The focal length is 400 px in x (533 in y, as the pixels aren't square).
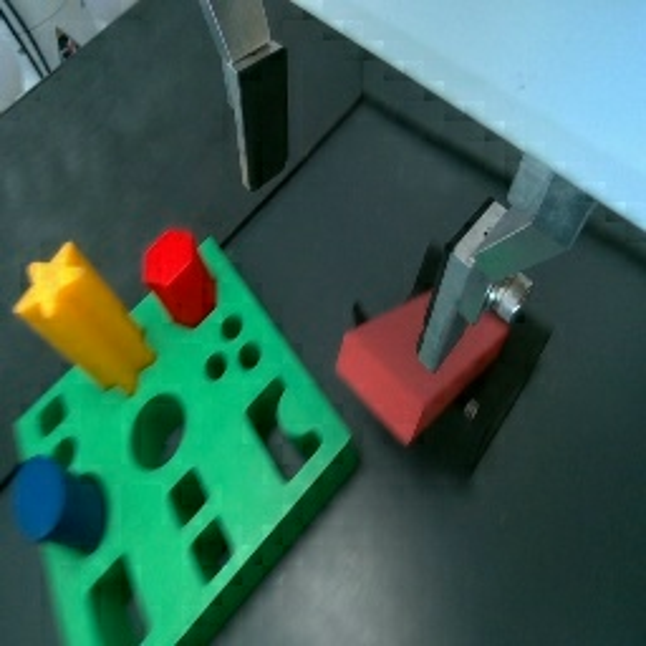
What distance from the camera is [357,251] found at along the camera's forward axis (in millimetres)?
436

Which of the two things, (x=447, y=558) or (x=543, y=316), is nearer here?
(x=447, y=558)

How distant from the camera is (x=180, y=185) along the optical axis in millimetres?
452

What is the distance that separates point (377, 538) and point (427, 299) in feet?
0.497

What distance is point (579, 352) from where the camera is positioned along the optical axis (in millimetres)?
342

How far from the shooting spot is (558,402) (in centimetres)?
32.8

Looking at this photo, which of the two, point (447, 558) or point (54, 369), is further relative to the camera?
point (54, 369)

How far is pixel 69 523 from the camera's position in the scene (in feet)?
0.913

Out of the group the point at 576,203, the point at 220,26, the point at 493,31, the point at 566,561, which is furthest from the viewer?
the point at 566,561

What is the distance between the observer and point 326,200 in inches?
18.77

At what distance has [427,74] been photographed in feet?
0.314

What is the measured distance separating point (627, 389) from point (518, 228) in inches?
11.20

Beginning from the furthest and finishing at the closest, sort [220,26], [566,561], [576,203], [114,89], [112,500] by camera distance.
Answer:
[114,89] > [112,500] > [566,561] > [220,26] > [576,203]

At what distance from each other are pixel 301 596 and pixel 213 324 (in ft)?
0.632

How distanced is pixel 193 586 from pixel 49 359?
0.266 metres

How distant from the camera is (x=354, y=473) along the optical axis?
0.340 meters

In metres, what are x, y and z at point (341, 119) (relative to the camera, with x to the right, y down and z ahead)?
(0.035, -0.206, 0.525)

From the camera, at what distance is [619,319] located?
34.6 cm

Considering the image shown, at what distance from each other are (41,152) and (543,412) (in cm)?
51.2

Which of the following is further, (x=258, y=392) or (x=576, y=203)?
(x=258, y=392)

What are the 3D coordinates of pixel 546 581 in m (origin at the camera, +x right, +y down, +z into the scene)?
(0.166, 0.138, 0.281)

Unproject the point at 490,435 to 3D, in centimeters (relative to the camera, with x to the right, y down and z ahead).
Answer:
(14.3, 6.7, 32.2)

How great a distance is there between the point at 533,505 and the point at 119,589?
334 mm
